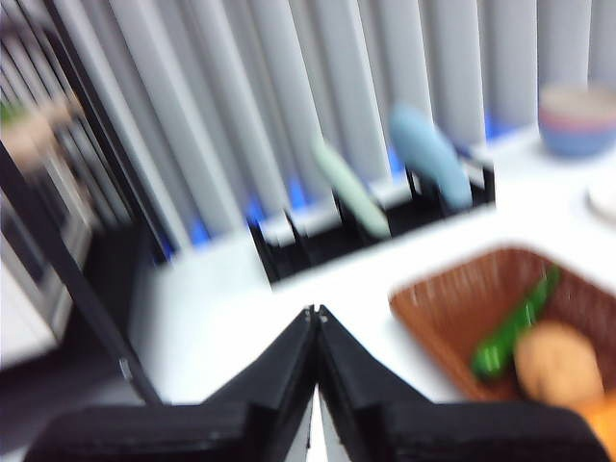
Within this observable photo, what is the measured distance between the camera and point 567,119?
0.765 metres

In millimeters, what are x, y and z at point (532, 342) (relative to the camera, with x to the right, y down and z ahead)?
(196, 100, 396)

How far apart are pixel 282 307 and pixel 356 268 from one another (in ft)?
0.427

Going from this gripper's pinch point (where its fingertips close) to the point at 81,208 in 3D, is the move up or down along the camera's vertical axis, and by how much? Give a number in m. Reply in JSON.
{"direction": "up", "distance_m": 0.065}

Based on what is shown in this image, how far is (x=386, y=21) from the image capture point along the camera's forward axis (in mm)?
822

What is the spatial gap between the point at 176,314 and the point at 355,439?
66.1 centimetres

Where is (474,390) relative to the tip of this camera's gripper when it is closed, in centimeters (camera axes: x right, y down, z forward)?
(13.7, 10.9, 24.3)

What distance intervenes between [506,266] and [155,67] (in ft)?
2.043

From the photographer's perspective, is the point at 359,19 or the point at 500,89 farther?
the point at 500,89

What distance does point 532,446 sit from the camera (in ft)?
0.170

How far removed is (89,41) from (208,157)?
255 millimetres

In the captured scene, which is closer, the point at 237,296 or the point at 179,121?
the point at 237,296

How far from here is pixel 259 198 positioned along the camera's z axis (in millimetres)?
903

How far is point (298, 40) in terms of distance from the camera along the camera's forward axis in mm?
769

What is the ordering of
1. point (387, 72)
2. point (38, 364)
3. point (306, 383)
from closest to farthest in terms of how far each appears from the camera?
point (306, 383), point (38, 364), point (387, 72)

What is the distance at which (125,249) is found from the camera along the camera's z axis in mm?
668

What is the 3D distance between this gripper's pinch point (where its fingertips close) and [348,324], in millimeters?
457

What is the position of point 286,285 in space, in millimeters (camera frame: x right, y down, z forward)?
(-45, 84, 681)

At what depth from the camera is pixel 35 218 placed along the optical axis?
1.200 feet

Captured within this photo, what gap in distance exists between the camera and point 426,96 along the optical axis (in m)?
0.868

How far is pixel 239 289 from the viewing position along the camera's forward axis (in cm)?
70.4

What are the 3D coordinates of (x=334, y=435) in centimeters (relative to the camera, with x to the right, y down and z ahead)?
(0.4, 4.3, 9.3)

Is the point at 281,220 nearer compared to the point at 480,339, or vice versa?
the point at 480,339

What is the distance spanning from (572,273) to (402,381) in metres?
0.472

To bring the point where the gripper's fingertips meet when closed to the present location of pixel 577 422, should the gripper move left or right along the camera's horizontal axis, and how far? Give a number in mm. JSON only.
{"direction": "right", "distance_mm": 33}

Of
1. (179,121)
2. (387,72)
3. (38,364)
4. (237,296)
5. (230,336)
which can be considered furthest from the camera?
(387,72)

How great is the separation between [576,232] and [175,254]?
2.245ft
